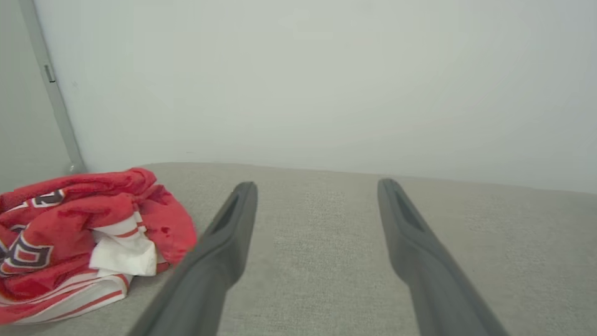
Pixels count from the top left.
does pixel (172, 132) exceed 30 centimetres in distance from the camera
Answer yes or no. yes
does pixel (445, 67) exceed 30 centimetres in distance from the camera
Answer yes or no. yes
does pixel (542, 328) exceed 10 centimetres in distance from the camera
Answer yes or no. yes
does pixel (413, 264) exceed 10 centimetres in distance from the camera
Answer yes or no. no
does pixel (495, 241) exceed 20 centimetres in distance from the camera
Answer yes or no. yes
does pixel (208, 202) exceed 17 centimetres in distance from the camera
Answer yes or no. yes
